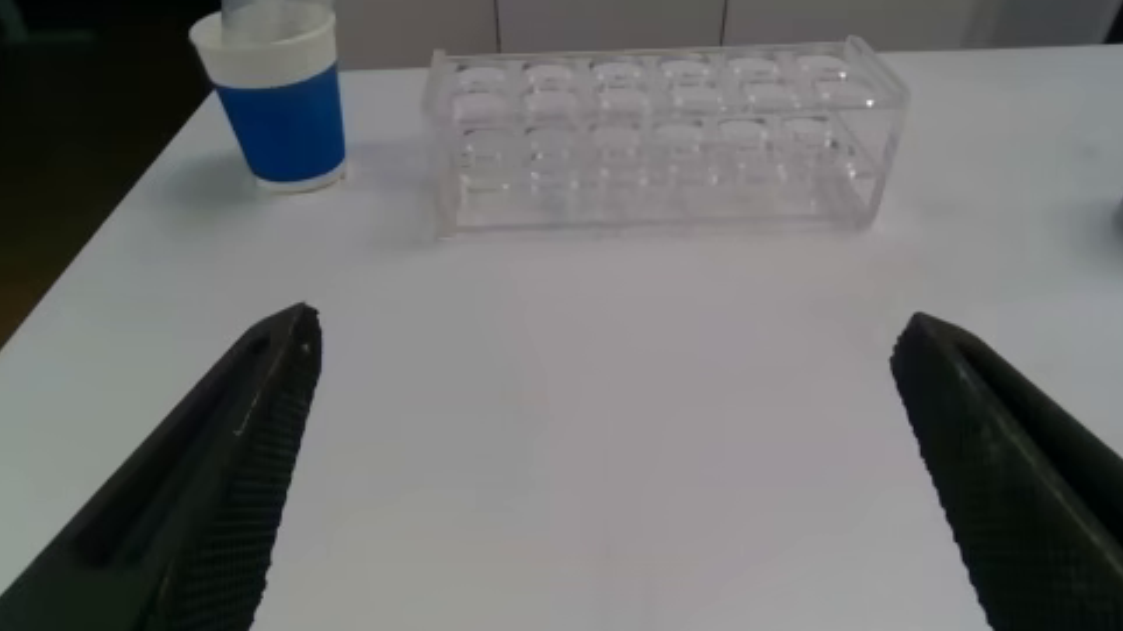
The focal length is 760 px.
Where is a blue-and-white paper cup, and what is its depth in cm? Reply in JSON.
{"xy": [273, 80], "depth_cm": 40.2}
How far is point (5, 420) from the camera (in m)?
0.320
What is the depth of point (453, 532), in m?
0.270
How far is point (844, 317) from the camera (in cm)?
34.7
